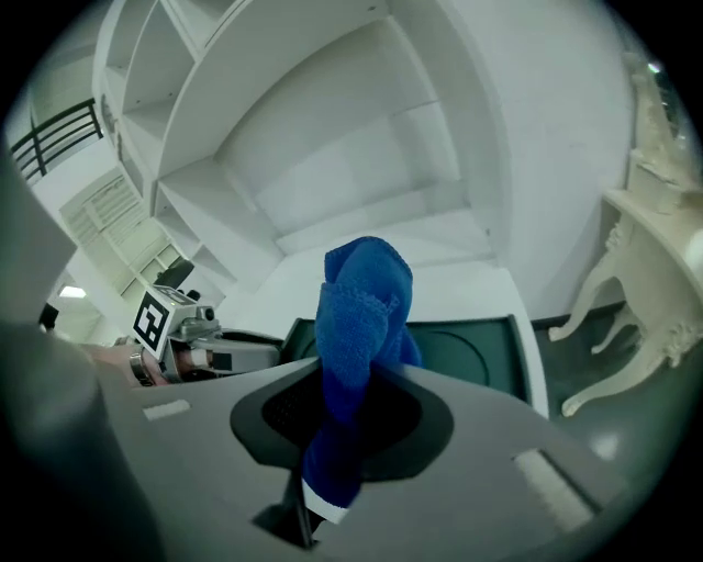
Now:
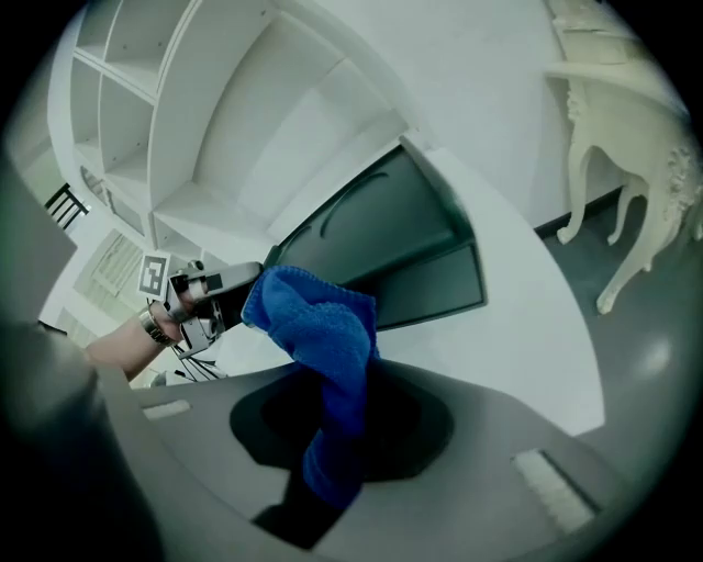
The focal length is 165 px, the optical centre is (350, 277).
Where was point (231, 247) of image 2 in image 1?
[232, 248]
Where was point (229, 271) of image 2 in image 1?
[240, 358]
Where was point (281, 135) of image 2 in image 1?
[331, 153]
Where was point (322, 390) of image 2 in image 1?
on the gripper
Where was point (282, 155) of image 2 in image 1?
[323, 174]
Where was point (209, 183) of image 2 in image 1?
[230, 167]
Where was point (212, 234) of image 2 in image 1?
[216, 227]
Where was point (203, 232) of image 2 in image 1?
[207, 222]
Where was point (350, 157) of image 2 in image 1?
[396, 210]
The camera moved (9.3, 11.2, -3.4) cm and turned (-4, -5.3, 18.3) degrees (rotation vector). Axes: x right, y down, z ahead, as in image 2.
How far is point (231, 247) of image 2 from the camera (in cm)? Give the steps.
Match in image 1: (232, 248)
Lens distortion: too large to triangulate
Depth by eye ≈ 57.8 cm
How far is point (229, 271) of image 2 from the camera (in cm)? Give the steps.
Match in image 1: (240, 358)
Lens distortion: too large to triangulate
Depth by eye ≈ 19.4 cm
